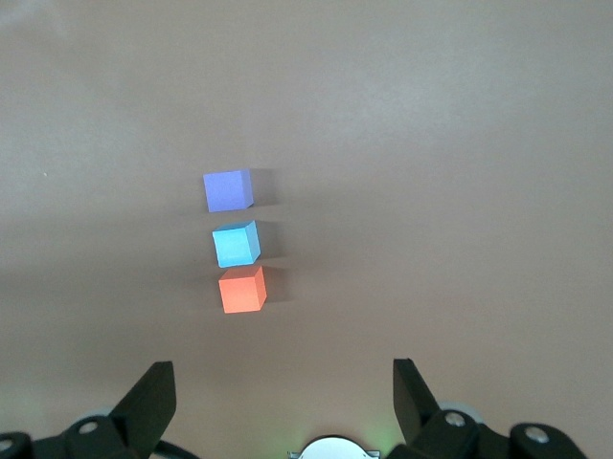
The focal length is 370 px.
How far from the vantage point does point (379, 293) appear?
25.79 inches

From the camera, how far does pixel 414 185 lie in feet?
1.986

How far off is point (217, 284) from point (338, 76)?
1.357ft

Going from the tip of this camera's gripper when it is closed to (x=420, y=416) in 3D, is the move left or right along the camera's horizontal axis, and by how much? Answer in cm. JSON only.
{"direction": "right", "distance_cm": 4.5}

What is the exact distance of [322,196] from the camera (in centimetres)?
62.3

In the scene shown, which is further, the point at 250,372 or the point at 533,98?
the point at 250,372

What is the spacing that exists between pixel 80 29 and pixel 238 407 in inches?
28.82

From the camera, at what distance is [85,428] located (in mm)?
101

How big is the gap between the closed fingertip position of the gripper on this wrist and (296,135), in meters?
0.488

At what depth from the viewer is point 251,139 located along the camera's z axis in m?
0.610

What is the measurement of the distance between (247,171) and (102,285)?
0.360 m

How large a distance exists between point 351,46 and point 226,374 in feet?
2.059

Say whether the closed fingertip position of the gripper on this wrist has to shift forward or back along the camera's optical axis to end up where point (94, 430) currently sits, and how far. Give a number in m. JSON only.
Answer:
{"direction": "back", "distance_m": 0.062}

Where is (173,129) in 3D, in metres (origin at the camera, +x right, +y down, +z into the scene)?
(-0.225, -0.170, 0.616)

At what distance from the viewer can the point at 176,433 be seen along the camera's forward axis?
76.8cm

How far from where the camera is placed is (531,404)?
68.3 cm

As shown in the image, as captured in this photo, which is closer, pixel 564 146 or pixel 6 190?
pixel 564 146

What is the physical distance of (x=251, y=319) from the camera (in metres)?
0.690

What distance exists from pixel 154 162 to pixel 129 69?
5.99 inches

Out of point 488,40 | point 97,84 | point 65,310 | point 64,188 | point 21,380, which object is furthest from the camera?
point 21,380

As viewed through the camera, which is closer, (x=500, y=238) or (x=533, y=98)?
(x=533, y=98)

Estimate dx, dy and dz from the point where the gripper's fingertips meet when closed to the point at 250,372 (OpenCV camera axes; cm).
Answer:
(-10.3, 21.5, 55.3)

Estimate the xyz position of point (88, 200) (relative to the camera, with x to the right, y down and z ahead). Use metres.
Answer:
(-0.395, -0.055, 0.659)

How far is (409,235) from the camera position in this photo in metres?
0.626

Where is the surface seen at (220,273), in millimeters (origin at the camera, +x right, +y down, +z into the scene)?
(-160, 78, 673)

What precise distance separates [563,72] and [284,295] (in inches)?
22.30

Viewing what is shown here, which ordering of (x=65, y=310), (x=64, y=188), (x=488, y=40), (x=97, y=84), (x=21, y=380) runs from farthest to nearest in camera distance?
(x=21, y=380) → (x=65, y=310) → (x=64, y=188) → (x=97, y=84) → (x=488, y=40)
